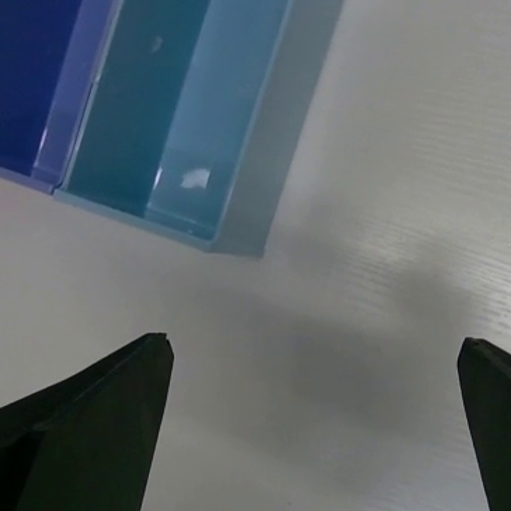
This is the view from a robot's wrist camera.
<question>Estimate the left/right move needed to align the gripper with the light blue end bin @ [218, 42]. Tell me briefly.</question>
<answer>It's 4.9 centimeters to the left.</answer>
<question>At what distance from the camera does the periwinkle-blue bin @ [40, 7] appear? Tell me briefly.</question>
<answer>Estimated at 27.9 centimeters.</answer>
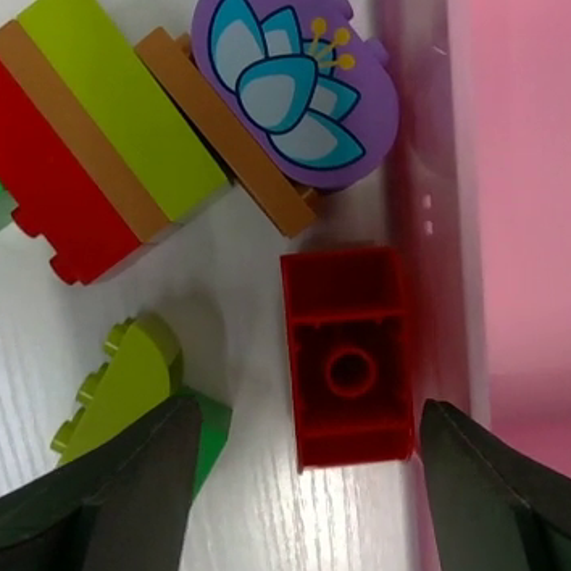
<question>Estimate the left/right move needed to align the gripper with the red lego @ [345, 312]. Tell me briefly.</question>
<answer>It's 1.1 centimeters to the right.</answer>
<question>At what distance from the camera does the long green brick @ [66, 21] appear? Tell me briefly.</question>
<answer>Estimated at 15.9 centimeters.</answer>
